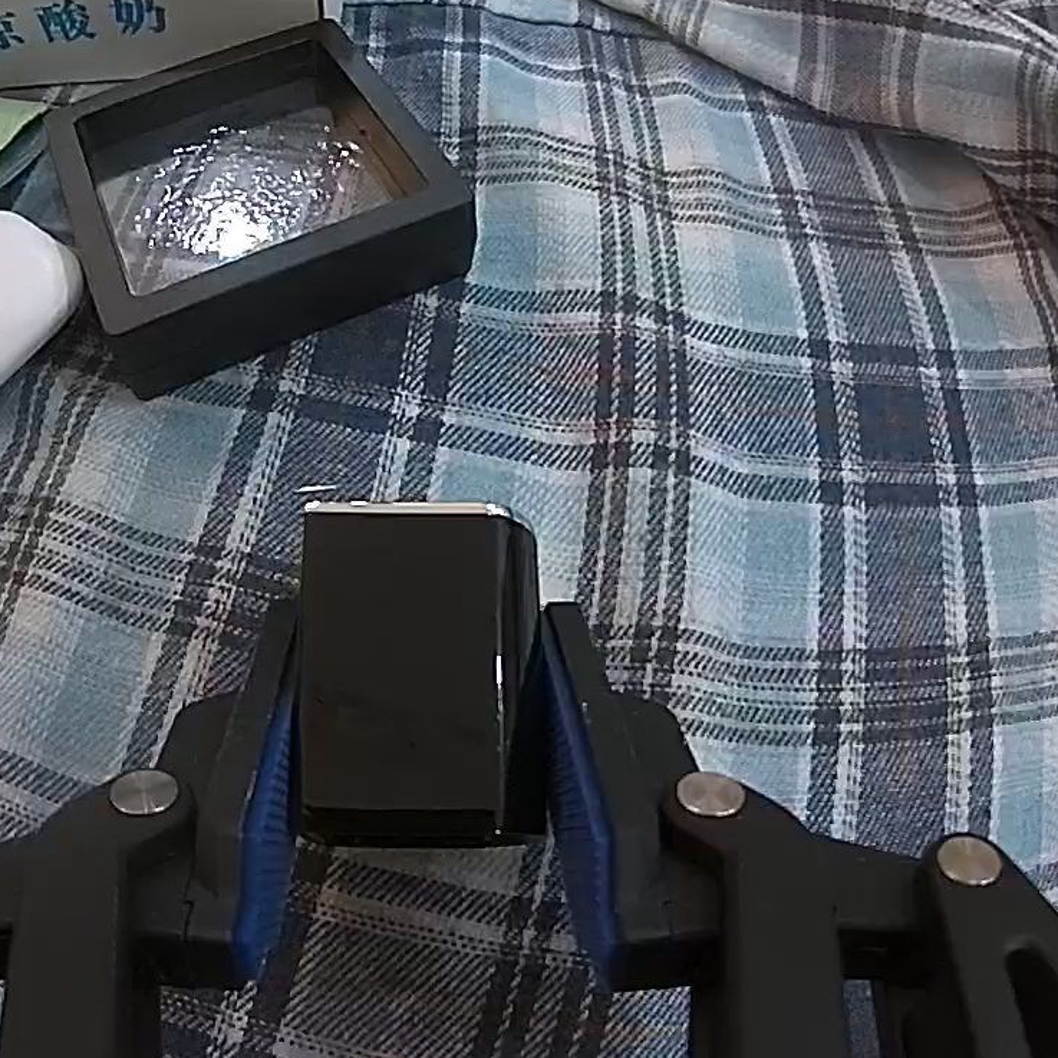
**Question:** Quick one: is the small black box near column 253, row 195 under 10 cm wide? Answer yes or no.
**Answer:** Yes

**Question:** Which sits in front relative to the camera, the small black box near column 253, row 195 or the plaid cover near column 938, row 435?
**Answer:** The plaid cover

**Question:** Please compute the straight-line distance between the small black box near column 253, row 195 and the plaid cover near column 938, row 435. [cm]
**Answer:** 14.5 cm

